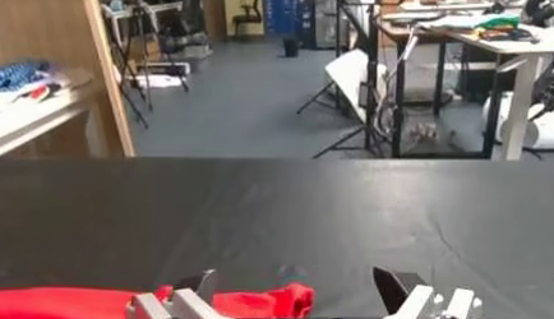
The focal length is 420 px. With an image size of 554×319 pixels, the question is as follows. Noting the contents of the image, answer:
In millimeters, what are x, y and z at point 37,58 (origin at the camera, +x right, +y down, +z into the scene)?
(-825, -349, 1457)

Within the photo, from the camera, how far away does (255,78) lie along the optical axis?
4.67 metres

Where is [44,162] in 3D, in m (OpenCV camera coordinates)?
(-0.369, 0.005, 0.663)

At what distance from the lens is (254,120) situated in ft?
10.97

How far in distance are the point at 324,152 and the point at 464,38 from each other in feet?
3.49

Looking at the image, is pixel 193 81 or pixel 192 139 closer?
pixel 192 139

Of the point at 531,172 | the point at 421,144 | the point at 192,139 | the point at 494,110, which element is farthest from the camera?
the point at 192,139

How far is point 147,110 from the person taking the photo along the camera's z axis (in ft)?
12.37

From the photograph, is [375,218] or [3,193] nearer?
[375,218]

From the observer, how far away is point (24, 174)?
24.59 inches

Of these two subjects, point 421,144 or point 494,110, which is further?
point 421,144

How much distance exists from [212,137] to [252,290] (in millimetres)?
2754

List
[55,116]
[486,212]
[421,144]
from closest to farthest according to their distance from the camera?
[486,212]
[55,116]
[421,144]

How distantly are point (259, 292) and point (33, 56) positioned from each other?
144.5cm

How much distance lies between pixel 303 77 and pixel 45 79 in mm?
3668

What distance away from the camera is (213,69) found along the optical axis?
5223mm

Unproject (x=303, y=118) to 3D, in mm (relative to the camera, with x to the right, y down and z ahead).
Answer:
(206, -324, 3338)

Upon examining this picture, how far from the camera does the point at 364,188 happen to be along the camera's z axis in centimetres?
52.3

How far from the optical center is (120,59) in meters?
4.15

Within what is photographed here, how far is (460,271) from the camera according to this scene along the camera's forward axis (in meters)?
0.37

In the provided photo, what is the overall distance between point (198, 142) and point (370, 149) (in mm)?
1248

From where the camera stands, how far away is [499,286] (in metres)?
0.35

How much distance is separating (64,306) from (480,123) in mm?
3135
